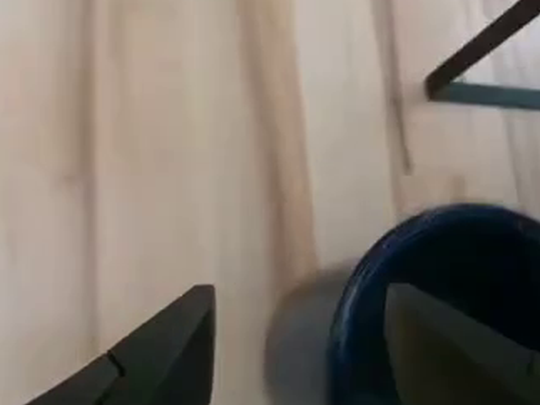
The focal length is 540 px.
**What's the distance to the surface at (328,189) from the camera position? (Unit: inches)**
roughly 9.5 in

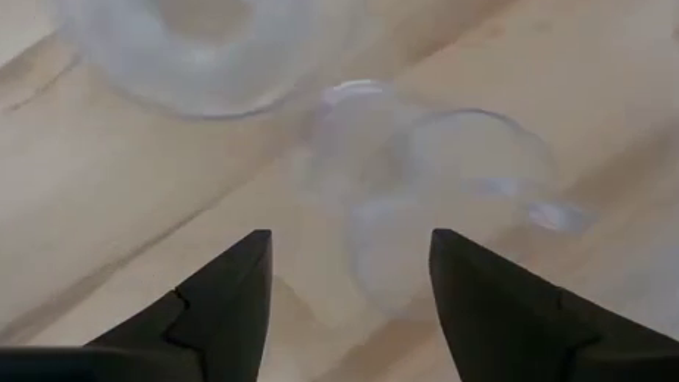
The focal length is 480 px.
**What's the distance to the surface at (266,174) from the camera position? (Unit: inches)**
roughly 8.3 in

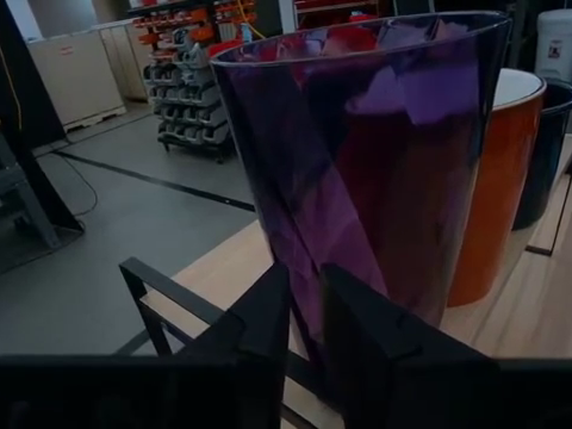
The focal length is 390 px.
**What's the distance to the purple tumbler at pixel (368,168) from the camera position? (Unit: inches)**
roughly 4.2 in

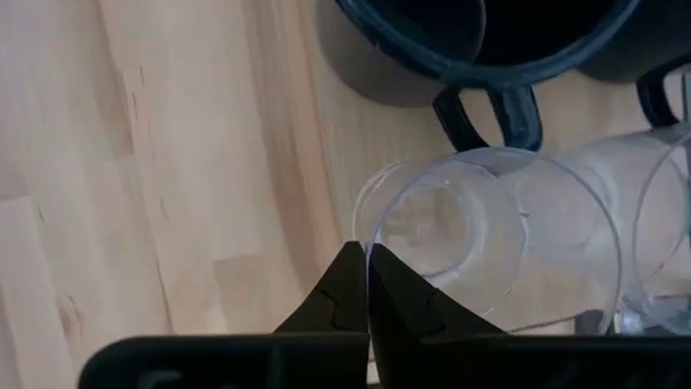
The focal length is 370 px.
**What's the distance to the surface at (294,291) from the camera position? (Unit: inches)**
roughly 13.2 in

